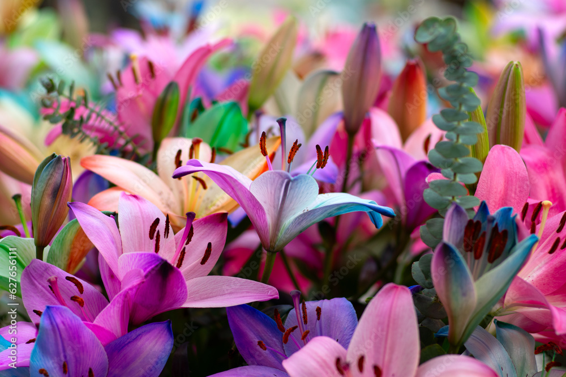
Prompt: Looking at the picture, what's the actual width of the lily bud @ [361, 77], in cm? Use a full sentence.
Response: To fit around the lily bud @ [361, 77], the fingers should spread 3.3 cm.

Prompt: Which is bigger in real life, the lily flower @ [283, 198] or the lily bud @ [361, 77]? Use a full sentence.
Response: In the comparison of the lily flower @ [283, 198] and the lily bud @ [361, 77], the larger is the lily flower.

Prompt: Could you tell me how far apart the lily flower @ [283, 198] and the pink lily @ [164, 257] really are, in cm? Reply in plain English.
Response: Straight-line distance, the lily flower @ [283, 198] to the pink lily @ [164, 257]: 9.4 cm.

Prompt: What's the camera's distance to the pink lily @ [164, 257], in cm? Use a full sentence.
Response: The range from the camera to the pink lily @ [164, 257] is 49.1 cm.

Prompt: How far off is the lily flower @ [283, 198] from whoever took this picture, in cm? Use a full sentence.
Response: The camera is separated from the lily flower @ [283, 198] by 46.8 cm.

